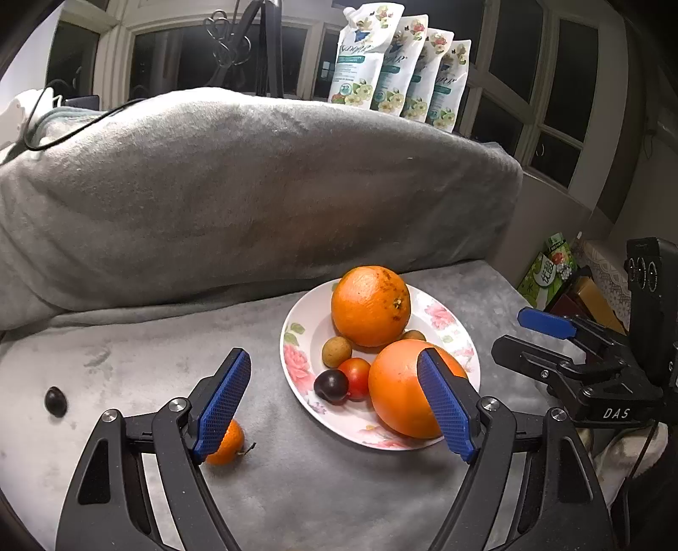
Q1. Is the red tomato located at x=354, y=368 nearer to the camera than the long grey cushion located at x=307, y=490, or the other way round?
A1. That would be the long grey cushion.

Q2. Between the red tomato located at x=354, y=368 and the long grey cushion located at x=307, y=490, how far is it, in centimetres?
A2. They're about 10.1 centimetres apart.

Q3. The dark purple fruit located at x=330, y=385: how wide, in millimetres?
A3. I'd put it at 24 millimetres.

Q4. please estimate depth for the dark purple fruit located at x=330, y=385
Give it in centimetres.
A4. 16.8 centimetres, roughly.

